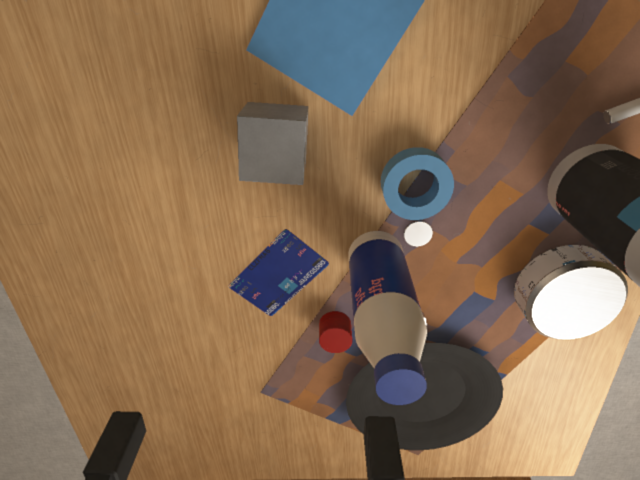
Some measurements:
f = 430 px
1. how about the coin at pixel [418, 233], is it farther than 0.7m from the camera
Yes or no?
no
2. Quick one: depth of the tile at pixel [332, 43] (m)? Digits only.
0.301
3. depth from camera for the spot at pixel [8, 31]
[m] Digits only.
0.303
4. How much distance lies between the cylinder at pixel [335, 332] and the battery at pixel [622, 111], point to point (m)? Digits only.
0.288
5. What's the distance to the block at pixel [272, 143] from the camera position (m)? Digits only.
0.292
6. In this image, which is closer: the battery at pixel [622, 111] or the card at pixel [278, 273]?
battery
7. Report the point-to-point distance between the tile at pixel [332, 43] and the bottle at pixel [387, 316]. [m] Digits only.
0.193
